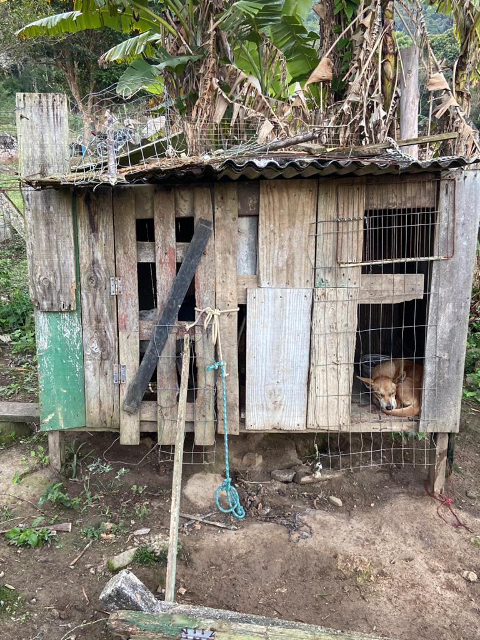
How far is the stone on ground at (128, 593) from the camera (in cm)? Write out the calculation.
Opposite edges: (98, 598), (156, 598)
True span ≈ 31.7 cm
Apparent span = 156 - 98 = 58 px
Focal length ≈ 460 px
Distance from the camera = focal length · true span / apparent span = 460 · 31.7 / 58 = 251.4 cm
